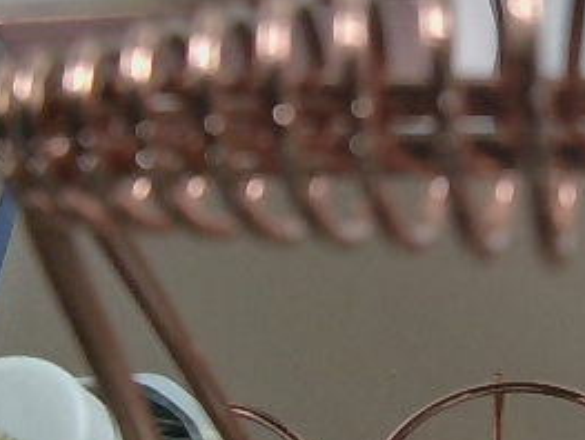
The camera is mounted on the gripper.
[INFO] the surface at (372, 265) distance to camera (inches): 17.4
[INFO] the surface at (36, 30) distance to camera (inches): 22.2
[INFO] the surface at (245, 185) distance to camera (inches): 2.8
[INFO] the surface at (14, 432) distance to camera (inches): 6.7
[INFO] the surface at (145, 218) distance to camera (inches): 2.8
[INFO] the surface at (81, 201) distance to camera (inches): 2.8
